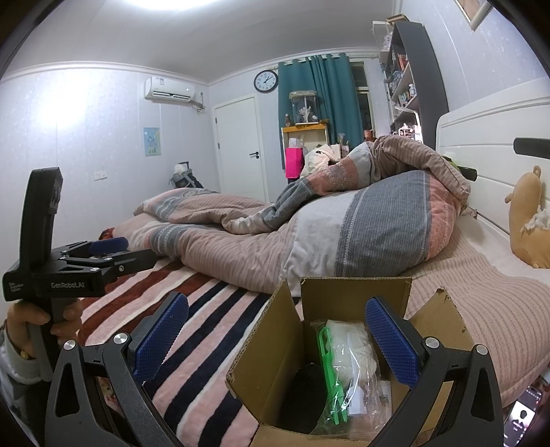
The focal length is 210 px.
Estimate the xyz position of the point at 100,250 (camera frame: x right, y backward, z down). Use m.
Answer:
(-0.212, -0.194, 0.019)

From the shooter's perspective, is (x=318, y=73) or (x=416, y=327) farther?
(x=318, y=73)

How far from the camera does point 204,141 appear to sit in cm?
325.4

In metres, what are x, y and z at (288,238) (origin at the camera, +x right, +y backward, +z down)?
(0.036, -0.530, 0.008)

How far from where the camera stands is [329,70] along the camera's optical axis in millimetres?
2280

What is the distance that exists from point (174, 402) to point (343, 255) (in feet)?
1.405

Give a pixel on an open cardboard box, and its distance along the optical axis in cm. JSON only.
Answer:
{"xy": [272, 344], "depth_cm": 18.7}

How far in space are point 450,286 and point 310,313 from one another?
0.316 meters

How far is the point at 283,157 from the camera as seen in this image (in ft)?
10.283

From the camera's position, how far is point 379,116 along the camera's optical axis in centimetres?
238.7

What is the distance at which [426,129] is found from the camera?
41.85 inches

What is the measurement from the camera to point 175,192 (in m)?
0.995

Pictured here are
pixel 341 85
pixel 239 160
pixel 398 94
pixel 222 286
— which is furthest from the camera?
pixel 239 160

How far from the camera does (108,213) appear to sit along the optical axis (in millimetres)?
1876

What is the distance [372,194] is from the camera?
50.4cm

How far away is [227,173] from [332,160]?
2.118 meters

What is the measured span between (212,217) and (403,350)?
771mm

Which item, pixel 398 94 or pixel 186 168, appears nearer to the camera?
pixel 398 94
